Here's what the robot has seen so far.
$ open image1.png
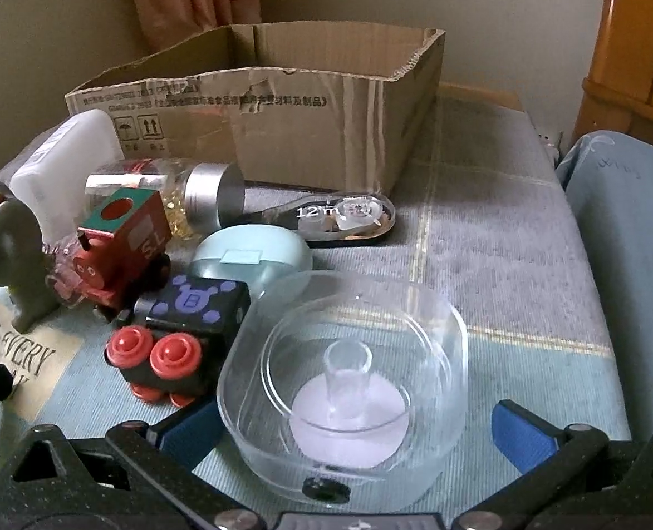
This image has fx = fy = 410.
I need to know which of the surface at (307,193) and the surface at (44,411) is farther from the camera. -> surface at (307,193)
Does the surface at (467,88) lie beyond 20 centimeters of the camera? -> Yes
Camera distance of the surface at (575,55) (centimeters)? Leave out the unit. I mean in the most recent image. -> 72.1
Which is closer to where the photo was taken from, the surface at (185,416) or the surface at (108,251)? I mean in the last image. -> surface at (185,416)
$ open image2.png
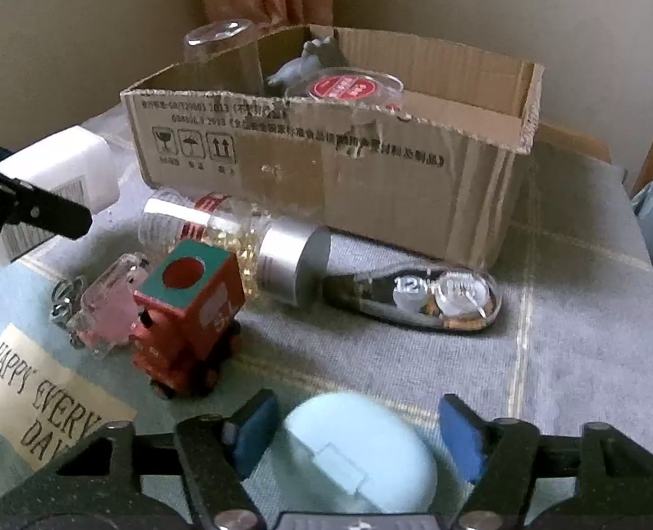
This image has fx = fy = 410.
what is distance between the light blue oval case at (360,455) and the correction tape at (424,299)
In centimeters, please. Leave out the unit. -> 9.5
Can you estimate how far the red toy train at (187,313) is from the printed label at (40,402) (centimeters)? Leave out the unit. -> 10.6
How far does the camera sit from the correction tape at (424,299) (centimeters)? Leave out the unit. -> 19.4
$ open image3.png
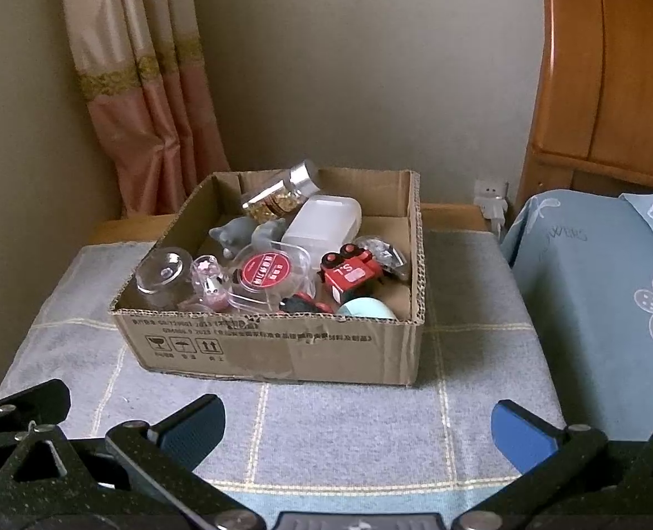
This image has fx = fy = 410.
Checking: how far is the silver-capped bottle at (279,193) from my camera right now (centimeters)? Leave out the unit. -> 46.3
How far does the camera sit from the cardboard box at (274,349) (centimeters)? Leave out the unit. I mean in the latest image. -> 31.0
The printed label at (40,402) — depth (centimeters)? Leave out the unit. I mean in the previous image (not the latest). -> 16.0
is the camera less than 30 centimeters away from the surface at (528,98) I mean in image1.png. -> No
